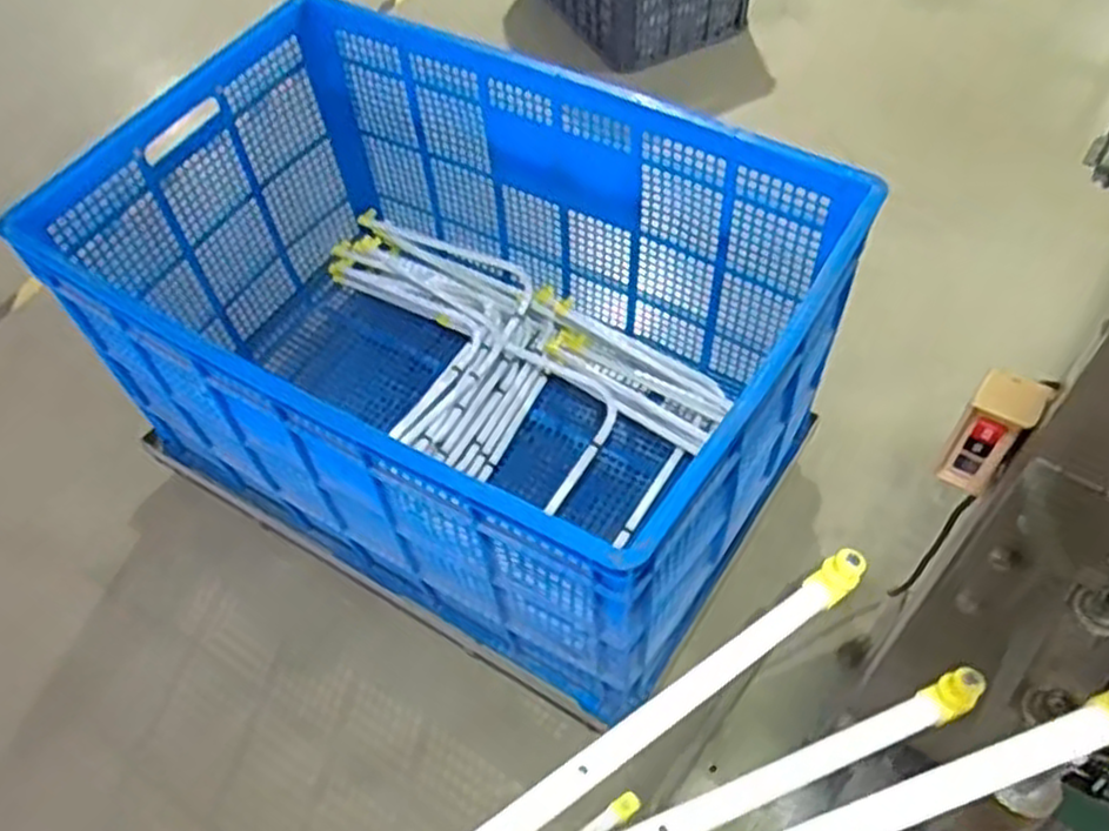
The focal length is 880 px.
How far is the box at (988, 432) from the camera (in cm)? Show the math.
Edge pixels: (1025, 377), (958, 488)
True size ~ 10.4 cm
Size in the image = sqrt((1025 - 958)**2 + (488 - 377)**2) = 130 px
Distance from the camera = focal length * true size / size in the image = 880 * 10.4 / 130 = 70.4 cm
